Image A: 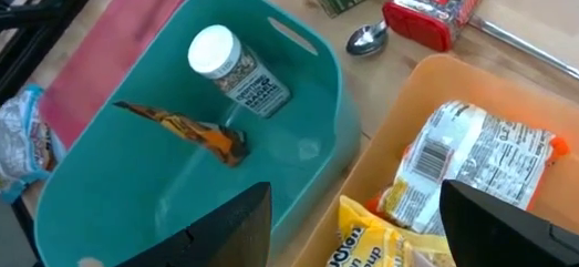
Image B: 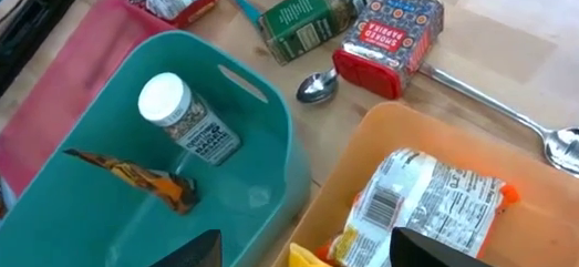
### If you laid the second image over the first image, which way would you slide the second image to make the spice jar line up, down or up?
Up

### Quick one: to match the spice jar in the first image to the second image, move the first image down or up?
Down

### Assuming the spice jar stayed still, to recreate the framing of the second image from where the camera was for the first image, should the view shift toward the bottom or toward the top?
Toward the top

